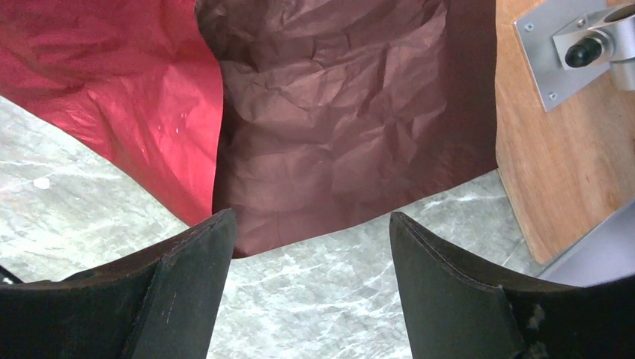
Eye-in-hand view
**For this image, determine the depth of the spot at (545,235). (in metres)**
0.378 m or so.

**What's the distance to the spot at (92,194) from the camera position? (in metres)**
0.265 m, roughly.

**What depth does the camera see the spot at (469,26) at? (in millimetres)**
289 mm.

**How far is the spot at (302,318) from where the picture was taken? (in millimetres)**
About 339 mm.

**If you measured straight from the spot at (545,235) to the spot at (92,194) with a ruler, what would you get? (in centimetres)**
About 46.8 cm apart.

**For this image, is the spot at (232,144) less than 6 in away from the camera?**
no

